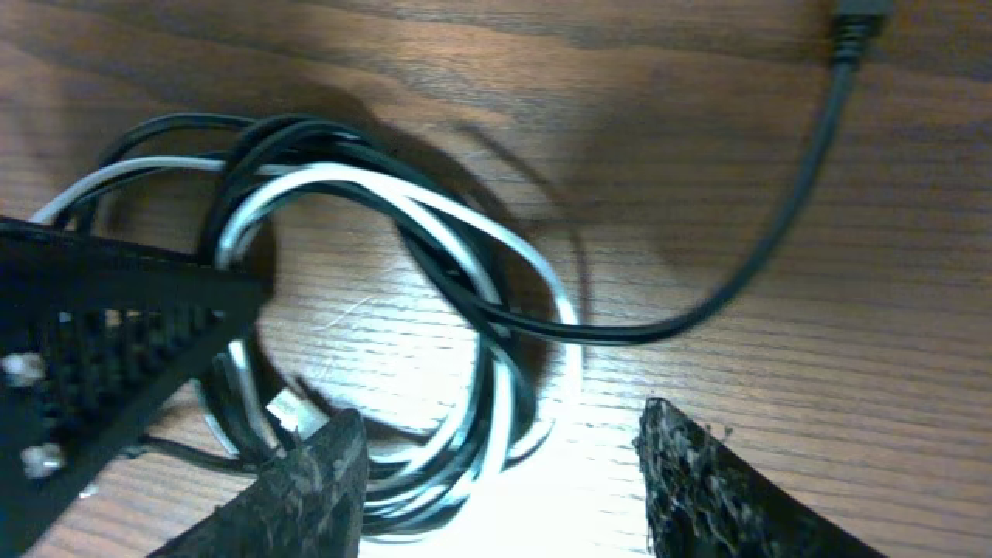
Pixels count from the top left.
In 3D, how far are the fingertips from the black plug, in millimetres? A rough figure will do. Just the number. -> 124
